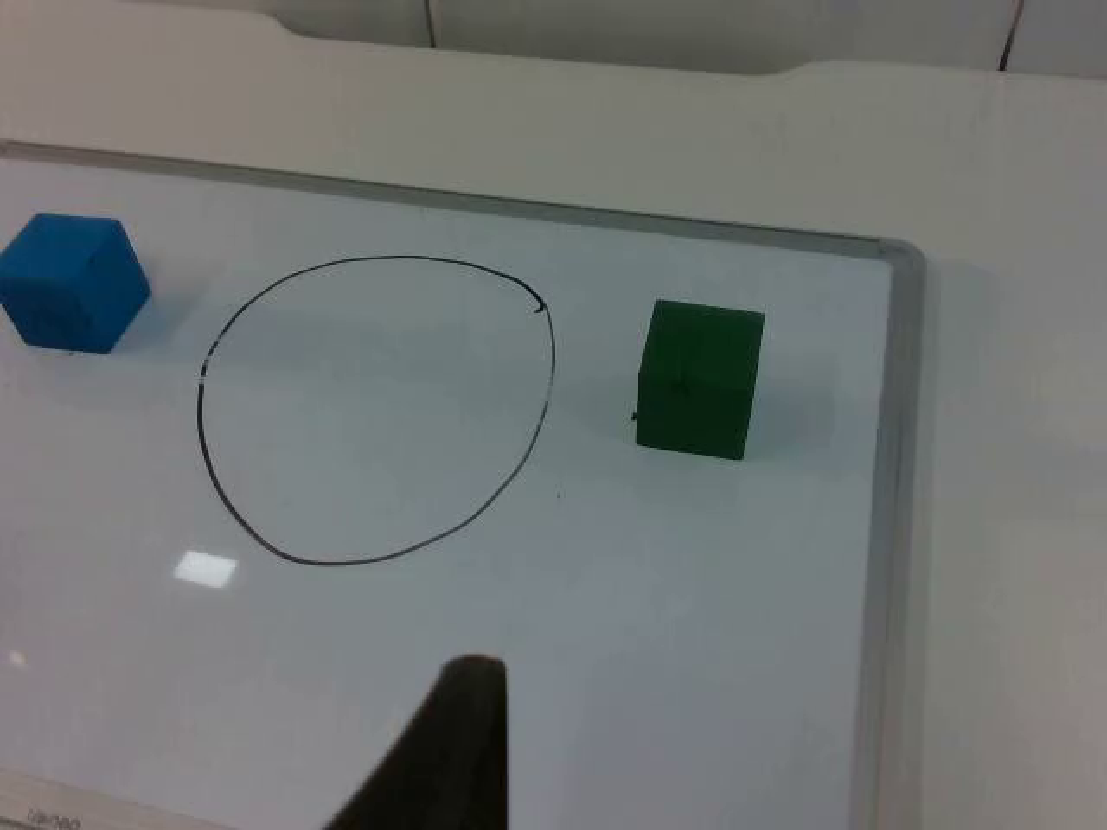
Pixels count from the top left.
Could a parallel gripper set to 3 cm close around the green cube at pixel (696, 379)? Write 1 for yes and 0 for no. 0
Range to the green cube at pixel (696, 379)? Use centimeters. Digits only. 44.5
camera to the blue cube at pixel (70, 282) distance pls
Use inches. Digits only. 20.0
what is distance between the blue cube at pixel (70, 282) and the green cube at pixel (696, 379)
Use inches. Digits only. 11.9
